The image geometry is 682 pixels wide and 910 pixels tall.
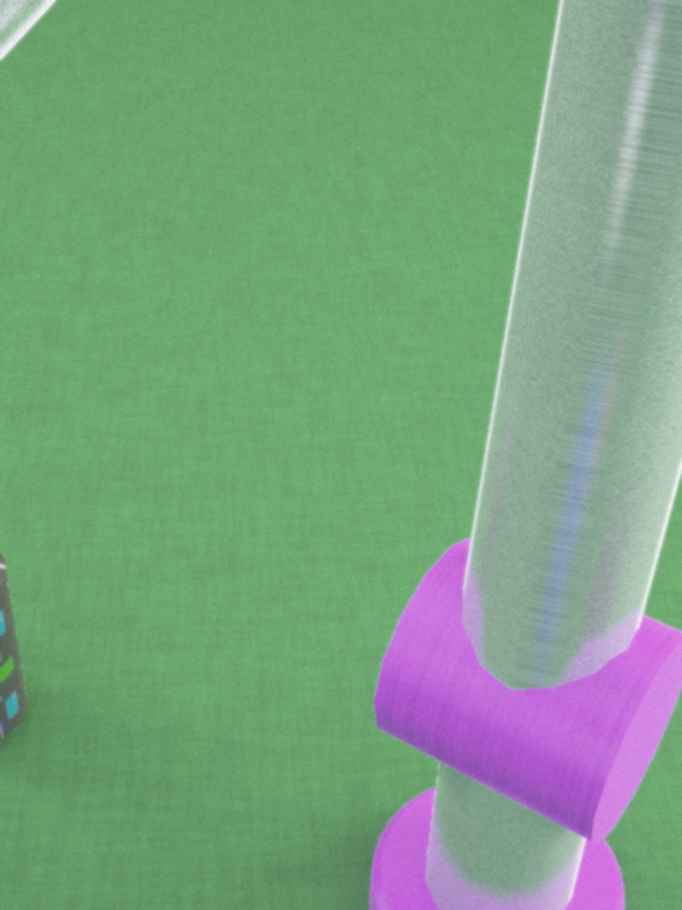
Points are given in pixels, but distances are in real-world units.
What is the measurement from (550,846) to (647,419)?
22.9 centimetres

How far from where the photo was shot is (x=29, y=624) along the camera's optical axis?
84.4cm

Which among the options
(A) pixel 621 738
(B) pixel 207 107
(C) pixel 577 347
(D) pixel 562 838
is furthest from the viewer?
(B) pixel 207 107

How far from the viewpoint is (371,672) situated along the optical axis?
82.3 centimetres

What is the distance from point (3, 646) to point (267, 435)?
1.046ft

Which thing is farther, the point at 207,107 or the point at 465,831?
the point at 207,107

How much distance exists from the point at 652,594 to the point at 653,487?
41.3 cm

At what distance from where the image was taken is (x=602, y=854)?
0.686 meters

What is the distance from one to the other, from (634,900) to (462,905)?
0.384 ft

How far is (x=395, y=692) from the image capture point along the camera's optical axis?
1.869 feet

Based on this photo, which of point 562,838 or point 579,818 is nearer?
point 579,818

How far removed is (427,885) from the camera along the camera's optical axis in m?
0.668

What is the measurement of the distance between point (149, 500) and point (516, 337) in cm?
50.6

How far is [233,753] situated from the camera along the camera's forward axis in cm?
77.1

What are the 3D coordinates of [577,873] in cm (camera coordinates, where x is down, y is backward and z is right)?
(20.7, -67.7, 11.7)

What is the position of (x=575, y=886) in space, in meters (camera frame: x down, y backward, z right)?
(0.212, -0.671, 0.116)

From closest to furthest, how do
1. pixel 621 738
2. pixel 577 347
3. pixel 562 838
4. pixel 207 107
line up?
pixel 577 347 → pixel 621 738 → pixel 562 838 → pixel 207 107

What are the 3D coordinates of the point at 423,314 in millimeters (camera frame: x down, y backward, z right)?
(-117, -1137, 68)

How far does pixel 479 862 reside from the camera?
0.615 meters

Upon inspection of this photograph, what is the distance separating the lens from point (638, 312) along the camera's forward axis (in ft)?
1.447

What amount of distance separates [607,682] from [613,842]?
23.5 cm

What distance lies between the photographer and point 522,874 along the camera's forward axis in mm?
613
